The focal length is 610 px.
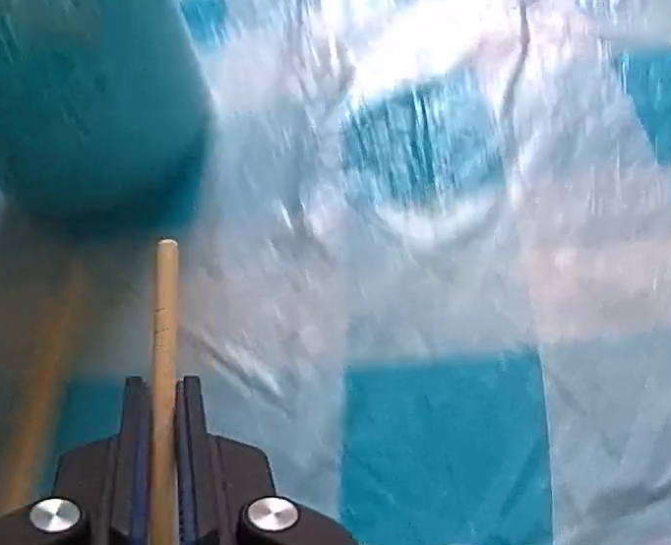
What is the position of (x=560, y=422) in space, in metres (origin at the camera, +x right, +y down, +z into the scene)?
(0.061, 0.038, 0.148)

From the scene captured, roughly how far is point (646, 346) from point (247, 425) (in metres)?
0.116

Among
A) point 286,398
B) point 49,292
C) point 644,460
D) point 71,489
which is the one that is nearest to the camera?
point 71,489

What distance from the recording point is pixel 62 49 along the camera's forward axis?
0.164m

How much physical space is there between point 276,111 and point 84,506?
18.4cm

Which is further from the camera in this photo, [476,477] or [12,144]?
[12,144]

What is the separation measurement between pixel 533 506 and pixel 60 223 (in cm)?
20.1

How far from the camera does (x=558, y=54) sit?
0.717ft

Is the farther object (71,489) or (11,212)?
(11,212)

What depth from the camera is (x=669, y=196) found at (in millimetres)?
175

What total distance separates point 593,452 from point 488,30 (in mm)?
169

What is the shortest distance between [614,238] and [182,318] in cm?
14.0

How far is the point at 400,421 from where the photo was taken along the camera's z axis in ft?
0.523

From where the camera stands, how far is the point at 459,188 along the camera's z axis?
0.643ft

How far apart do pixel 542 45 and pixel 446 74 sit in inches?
1.73

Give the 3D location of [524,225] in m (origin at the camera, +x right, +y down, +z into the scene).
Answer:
(0.060, -0.014, 0.183)

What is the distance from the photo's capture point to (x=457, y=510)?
14.3cm

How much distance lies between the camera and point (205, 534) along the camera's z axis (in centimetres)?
7.7

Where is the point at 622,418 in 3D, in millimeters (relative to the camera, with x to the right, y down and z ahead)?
(78, 37, 144)

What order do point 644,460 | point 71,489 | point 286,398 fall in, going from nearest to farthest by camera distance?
point 71,489
point 644,460
point 286,398

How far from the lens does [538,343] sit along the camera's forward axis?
0.532 feet

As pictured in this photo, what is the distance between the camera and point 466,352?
16.6 cm

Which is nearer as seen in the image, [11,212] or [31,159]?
[31,159]
